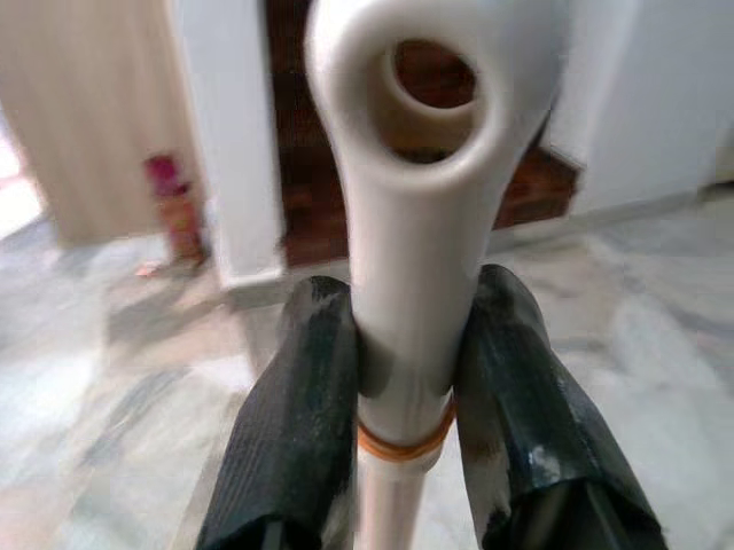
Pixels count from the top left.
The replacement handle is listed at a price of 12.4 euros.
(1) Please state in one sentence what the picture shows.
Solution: The picture shows a pale, rod-like object with a hole through its rounded end, held between two dark gripper fingers indoors.
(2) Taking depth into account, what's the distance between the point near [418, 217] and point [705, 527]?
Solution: Approximately 1.002 meters.
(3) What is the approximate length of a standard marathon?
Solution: A standard marathon is approximately 42.2 kilometres long.
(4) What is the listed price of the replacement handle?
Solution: 12.4 euros
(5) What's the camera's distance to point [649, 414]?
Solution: Approximately 0.936 meters.
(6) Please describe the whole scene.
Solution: A gripper with two dark fingers is in the foreground of an indoor space, with a pale rod between the fingers. The floor has a marbled, pale grey appearance, and white walls and a dark reddish-brown area are visible behind. A blurry red and pink container stands near the wall on the left.
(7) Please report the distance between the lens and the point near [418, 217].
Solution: Approximately 0.062 meters.
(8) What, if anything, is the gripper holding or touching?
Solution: The gripper is holding a pale, rod-like object with a hole near its end.
